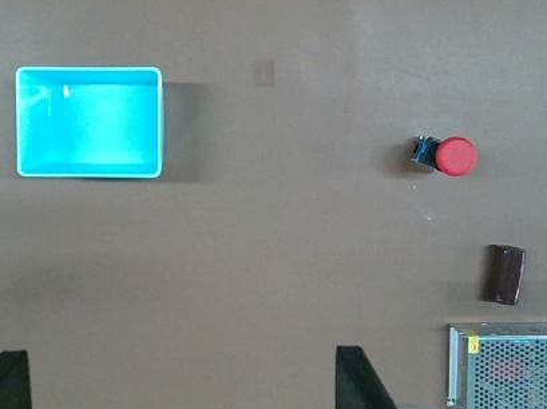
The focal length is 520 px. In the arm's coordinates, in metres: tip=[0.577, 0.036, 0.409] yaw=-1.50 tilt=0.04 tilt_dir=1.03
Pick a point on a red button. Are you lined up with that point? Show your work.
Red button: at (456, 153)
Where the gripper would land: (221, 195)
Offset right in the image ≈ 0.230 m
Offset up in the image ≈ 0.046 m
Image right, in the arm's axes = (cos(yaw), sin(yaw)) = (cos(-1.50), sin(-1.50)) = (0.071, -0.997)
Image up, in the arm's axes = (-sin(yaw), cos(yaw)) = (0.997, 0.071)
Move = offset right * image right + offset up * image up = 0.230 * (0.071, -0.997) + 0.046 * (0.997, 0.071) = (0.062, -0.226) m
Target = tip + move = (0.577, 0.036) + (0.062, -0.226) = (0.639, -0.190) m
Distance to move = sqrt(0.062^2 + (-0.226)^2) = 0.234 m
Lined up (within 0.02 m)? 0.234 >= 0.02, so no
